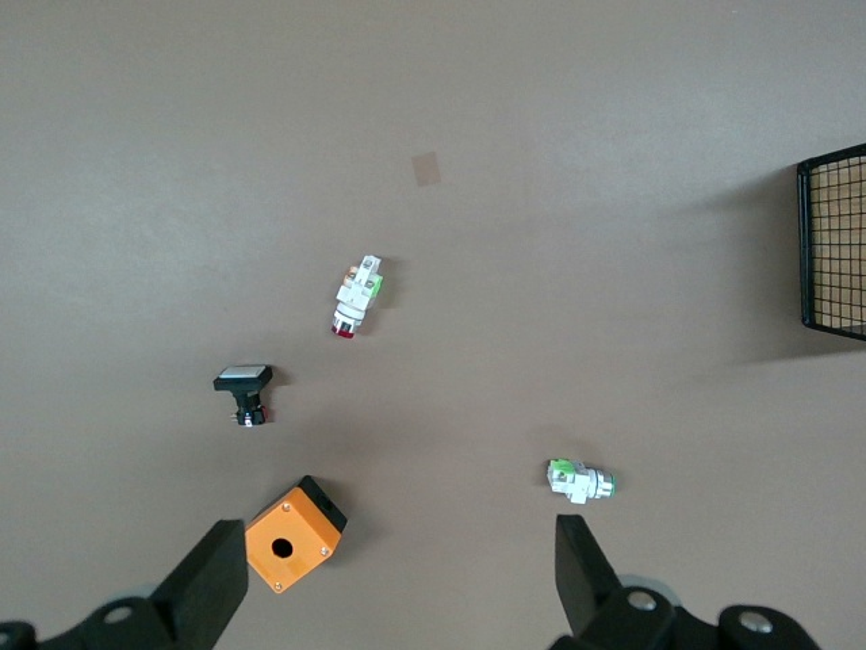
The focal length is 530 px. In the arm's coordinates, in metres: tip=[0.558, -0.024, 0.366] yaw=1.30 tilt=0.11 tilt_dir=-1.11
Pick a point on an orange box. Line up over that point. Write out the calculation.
Orange box: pixel (295, 534)
Where the gripper would land: (458, 331)
Gap right in the picture ≈ -0.159 m
Gap up in the picture ≈ -0.189 m
Picture right, in the arm's axes = (cos(yaw), sin(yaw)) = (cos(1.30), sin(1.30)) = (0.267, 0.964)
Picture up, in the arm's axes = (-sin(yaw), cos(yaw)) = (-0.964, 0.267)
Move = gap right * picture right + gap up * picture up = -0.159 * (0.267, 0.964) + (-0.189) * (-0.964, 0.267) = (0.140, -0.204) m
Target = tip + move = (0.558, -0.024) + (0.140, -0.204) = (0.698, -0.228) m
Distance to move = sqrt(0.140^2 + (-0.204)^2) = 0.247 m
Lined up before the move (within 0.02 m)? 0.247 >= 0.02, so no
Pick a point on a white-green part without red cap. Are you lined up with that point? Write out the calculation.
White-green part without red cap: pixel (573, 480)
Where the gripper would land: (458, 331)
Gap right in the picture ≈ 0.112 m
Gap up in the picture ≈ -0.142 m
Picture right, in the arm's axes = (cos(yaw), sin(yaw)) = (cos(1.30), sin(1.30)) = (0.267, 0.964)
Picture up, in the arm's axes = (-sin(yaw), cos(yaw)) = (-0.964, 0.267)
Move = gap right * picture right + gap up * picture up = 0.112 * (0.267, 0.964) + (-0.142) * (-0.964, 0.267) = (0.167, 0.070) m
Target = tip + move = (0.558, -0.024) + (0.167, 0.070) = (0.725, 0.046) m
Distance to move = sqrt(0.167^2 + 0.070^2) = 0.181 m
Lined up (within 0.02 m)? 0.181 >= 0.02, so no
